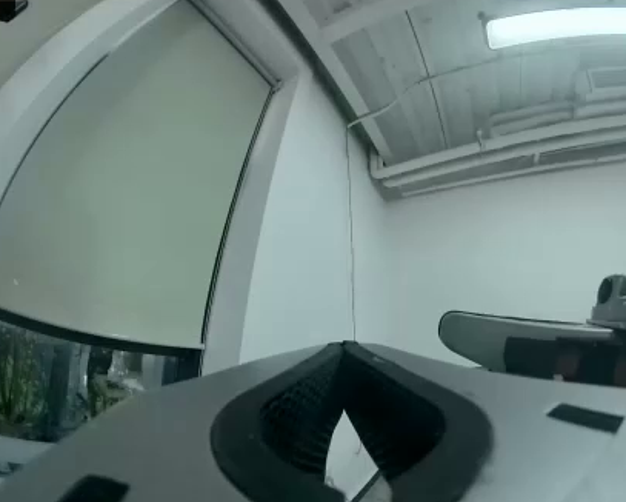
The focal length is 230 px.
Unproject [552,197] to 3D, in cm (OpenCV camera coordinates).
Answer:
(193.9, -40.2, 129.1)

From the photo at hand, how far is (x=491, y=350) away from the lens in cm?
9.7

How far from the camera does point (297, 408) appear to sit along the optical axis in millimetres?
83

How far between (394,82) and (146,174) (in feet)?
5.418

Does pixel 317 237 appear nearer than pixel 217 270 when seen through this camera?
No

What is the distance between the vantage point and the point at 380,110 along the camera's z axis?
57.07 inches

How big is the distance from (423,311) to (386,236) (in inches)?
28.12

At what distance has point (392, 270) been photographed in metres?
1.962

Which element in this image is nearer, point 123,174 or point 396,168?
point 123,174

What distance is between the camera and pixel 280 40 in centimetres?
99.1

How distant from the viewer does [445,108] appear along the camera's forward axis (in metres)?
1.469

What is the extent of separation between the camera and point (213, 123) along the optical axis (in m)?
0.884

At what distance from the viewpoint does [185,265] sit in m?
0.760

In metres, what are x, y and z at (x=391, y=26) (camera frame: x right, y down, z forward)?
(0.451, -1.372, 1.006)

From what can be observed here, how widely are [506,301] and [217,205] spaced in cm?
192.5

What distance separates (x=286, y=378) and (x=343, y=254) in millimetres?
1228

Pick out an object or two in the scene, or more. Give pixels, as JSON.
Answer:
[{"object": "cord", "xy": [351, 225]}, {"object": "blind", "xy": [105, 213]}]

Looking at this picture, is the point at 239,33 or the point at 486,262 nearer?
the point at 239,33
